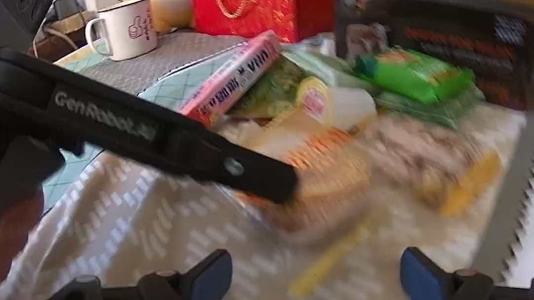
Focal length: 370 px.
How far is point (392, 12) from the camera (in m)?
0.309
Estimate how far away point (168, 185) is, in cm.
21.9
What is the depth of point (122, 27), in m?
0.456
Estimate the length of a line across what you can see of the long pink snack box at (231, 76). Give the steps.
Physical size ≈ 2.8 cm
Opposite edges: (221, 66), (246, 91)
Apparent size = √((246 − 221)² + (91 − 66)²) = 35 px
